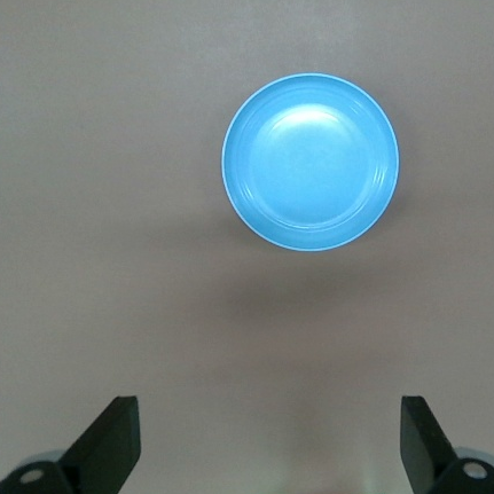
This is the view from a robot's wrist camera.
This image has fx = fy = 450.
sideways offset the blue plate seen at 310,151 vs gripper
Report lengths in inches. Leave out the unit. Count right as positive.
0.9
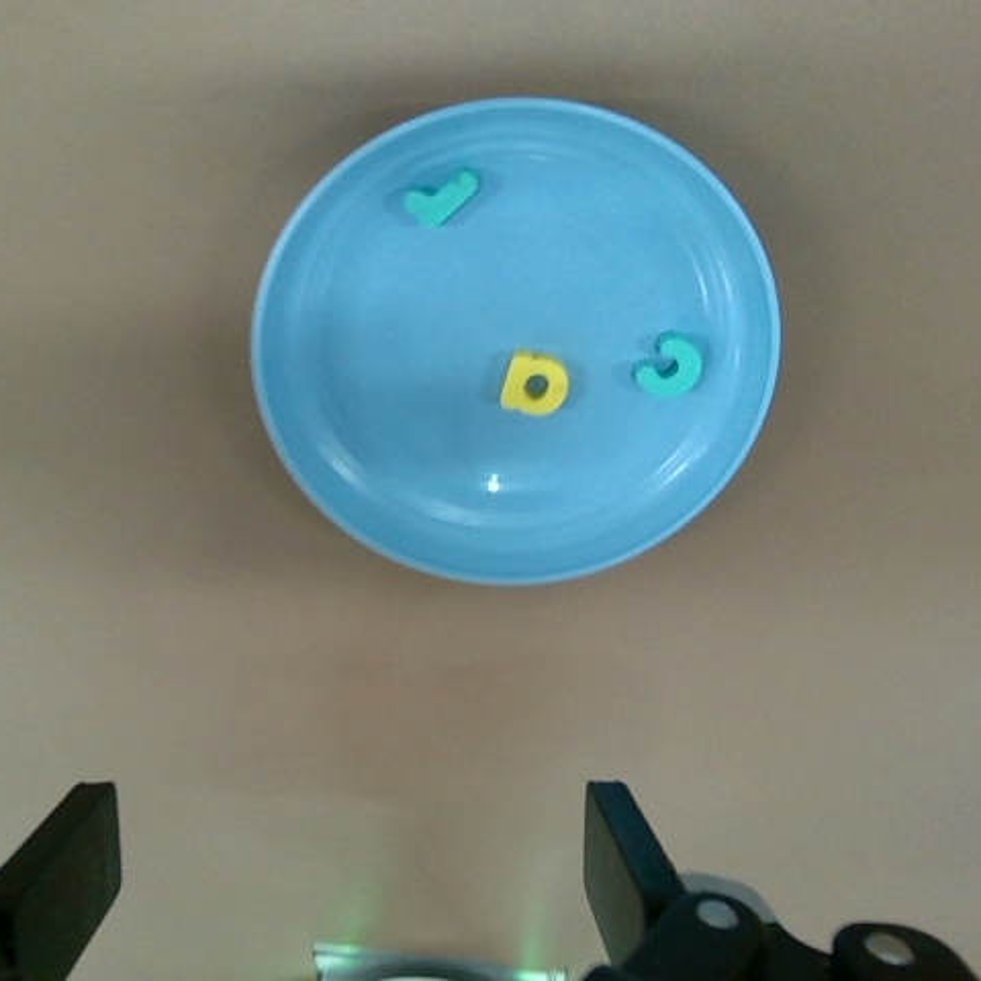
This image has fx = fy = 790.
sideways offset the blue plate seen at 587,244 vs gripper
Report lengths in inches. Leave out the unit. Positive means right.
3.0
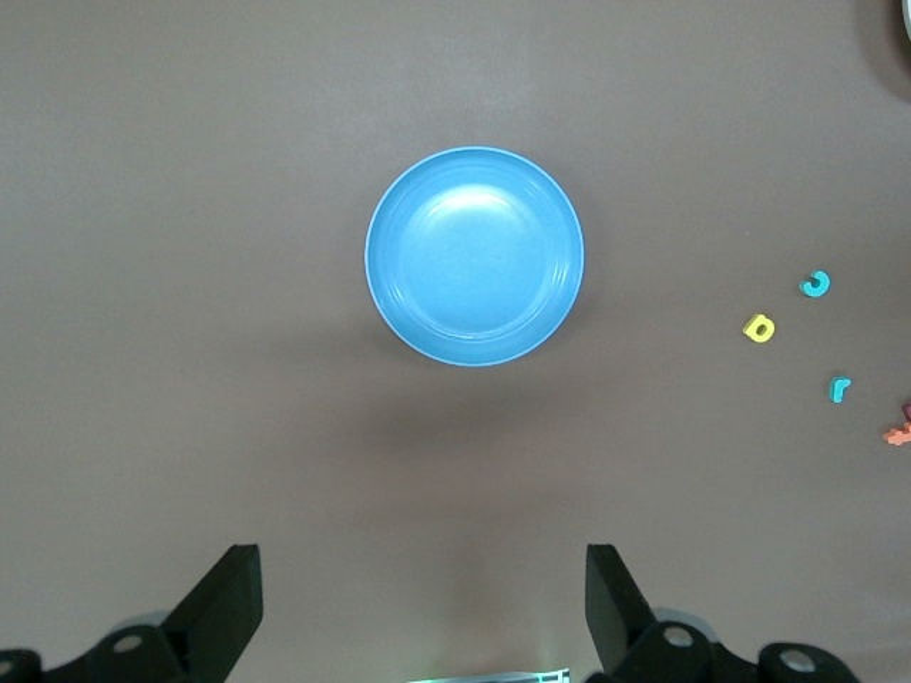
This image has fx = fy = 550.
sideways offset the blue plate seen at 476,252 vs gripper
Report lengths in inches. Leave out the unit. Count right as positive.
1.0
